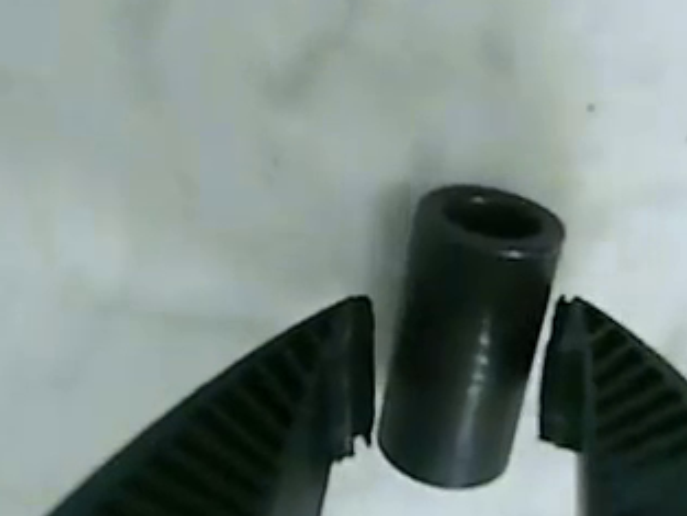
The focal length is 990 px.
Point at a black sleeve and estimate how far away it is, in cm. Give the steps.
Location: (466, 341)
Endpoints: (427, 485), (497, 190)
Apparent span = √((497 - 427)² + (485 - 190)²) = 303 px
Real span ≈ 3.9 cm
Distance = focal length × real span / apparent span = 990 × 3.9 / 303 = 12.7 cm
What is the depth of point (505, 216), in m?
0.13
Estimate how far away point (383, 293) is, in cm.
13.6
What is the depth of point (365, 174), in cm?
13.0
